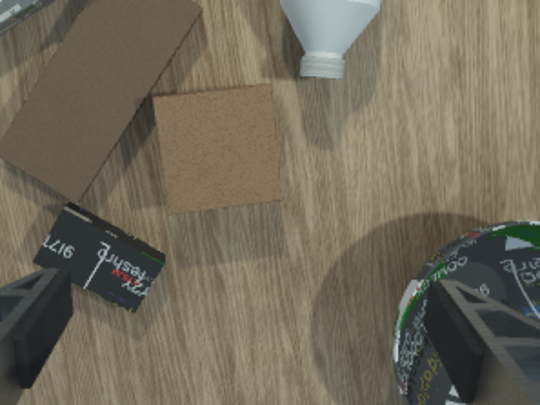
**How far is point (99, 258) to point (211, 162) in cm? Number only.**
11

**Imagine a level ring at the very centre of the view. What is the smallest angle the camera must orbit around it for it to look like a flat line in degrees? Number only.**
75

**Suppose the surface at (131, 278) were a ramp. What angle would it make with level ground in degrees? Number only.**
0

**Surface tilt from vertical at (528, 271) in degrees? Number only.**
45

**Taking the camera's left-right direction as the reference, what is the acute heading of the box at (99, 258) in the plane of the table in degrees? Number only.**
32

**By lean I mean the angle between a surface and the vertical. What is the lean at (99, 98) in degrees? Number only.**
90

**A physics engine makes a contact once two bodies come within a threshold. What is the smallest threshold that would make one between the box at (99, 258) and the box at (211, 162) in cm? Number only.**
4

